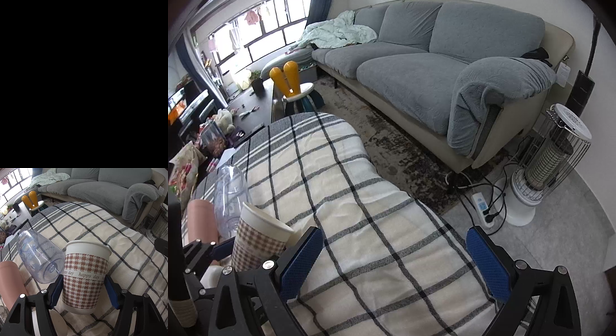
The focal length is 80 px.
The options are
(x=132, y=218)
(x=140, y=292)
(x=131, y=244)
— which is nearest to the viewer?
(x=140, y=292)

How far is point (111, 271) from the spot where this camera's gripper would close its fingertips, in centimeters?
5.7

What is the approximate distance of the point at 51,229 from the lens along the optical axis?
8.22 inches

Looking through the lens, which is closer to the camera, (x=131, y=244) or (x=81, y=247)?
(x=81, y=247)

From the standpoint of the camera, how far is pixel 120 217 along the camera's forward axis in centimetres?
54.0

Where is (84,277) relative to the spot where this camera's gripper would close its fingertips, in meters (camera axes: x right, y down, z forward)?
(0.000, -0.012, -0.042)

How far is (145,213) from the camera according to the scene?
0.40 meters

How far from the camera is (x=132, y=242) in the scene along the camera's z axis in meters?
0.17

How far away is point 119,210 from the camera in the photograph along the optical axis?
487 millimetres

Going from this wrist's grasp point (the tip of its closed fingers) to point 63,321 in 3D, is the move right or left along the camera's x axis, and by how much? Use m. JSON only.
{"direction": "left", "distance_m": 0.035}

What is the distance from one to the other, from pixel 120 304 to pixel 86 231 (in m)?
0.17

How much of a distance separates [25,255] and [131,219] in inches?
23.85

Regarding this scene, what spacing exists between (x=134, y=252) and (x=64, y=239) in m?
0.17

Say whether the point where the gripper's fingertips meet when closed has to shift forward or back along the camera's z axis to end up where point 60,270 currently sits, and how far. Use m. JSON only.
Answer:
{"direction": "forward", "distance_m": 0.019}

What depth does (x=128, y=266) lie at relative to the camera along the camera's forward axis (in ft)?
0.47

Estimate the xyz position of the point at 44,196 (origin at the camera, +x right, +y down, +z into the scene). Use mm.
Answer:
(-1005, -1447, 1496)

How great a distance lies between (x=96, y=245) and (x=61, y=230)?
0.14 metres

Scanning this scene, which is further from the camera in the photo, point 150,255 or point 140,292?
point 150,255

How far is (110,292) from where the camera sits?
0.272 ft

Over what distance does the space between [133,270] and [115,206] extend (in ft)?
1.72

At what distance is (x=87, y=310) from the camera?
0.08 m

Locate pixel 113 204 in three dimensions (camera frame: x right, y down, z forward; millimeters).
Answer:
(218, -356, 478)

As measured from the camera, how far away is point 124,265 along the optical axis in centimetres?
14.7

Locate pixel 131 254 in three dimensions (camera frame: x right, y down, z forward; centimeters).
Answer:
(10.9, 0.4, 15.7)

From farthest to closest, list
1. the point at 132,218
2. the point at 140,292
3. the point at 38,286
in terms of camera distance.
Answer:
the point at 132,218, the point at 38,286, the point at 140,292

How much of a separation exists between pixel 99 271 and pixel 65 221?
18.8 centimetres

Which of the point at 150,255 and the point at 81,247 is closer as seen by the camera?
the point at 81,247
